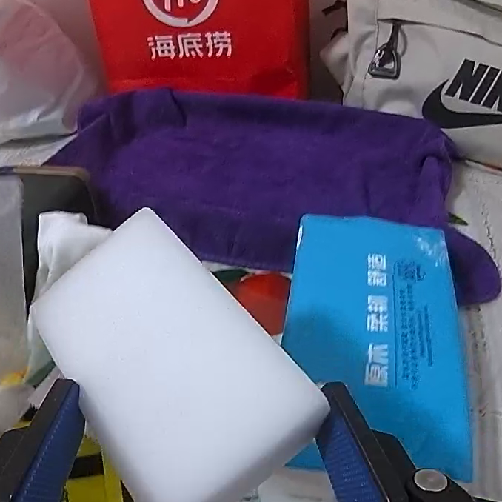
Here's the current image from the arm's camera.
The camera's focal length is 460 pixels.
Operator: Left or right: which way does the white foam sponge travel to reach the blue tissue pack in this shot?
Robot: right
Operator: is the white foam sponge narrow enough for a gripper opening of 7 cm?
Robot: yep
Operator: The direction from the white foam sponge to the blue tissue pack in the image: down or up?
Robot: up
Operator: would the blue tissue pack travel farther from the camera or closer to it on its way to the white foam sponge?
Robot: closer
